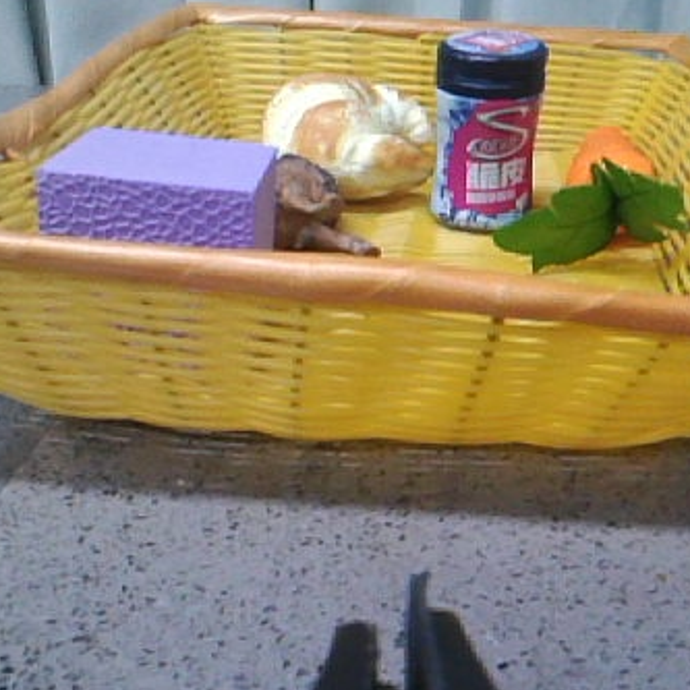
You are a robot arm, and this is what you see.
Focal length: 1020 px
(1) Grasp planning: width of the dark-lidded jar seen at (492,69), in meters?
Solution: 0.043 meters
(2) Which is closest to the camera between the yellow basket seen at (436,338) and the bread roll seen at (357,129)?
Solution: the yellow basket
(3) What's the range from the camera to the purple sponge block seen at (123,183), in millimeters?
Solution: 281 millimeters
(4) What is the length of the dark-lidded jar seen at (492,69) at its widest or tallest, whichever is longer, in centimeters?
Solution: 8.5 centimeters
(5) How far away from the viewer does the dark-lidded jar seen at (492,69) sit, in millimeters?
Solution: 425 millimeters
